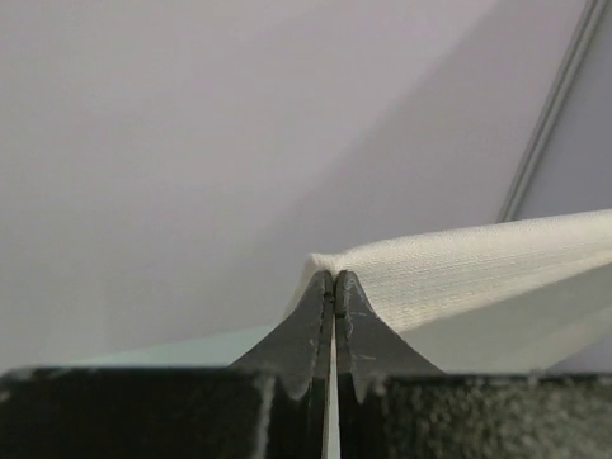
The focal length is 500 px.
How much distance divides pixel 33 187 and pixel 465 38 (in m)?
0.691

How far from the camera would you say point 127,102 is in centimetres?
64.5

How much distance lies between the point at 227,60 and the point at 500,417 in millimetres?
693

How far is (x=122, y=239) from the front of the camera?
0.745m

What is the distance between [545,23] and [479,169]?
0.971 feet

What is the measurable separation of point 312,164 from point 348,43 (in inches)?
7.76

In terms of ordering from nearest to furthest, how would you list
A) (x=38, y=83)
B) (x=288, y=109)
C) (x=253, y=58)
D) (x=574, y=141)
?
(x=38, y=83) < (x=253, y=58) < (x=288, y=109) < (x=574, y=141)

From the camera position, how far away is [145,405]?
3.4 cm

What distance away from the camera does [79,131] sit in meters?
0.640

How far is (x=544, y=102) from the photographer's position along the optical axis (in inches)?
38.46

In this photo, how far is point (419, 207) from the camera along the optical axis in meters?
0.982

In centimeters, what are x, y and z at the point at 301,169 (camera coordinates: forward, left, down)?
(81.4, 0.6, -9.9)

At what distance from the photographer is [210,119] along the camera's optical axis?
704mm

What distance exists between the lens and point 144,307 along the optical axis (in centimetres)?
82.8

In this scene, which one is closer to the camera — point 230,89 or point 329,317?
point 329,317

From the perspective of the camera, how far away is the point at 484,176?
40.09 inches

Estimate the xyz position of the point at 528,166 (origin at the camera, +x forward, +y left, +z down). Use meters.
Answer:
(1.046, -0.486, -0.137)

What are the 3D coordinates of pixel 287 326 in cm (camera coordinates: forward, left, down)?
(10.1, 0.4, 2.0)

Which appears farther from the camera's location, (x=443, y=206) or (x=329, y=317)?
(x=443, y=206)

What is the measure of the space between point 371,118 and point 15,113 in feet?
1.650

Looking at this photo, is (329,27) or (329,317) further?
(329,27)

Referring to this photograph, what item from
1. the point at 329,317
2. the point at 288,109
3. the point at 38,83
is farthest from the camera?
the point at 288,109

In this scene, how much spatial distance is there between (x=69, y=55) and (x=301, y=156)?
13.85 inches
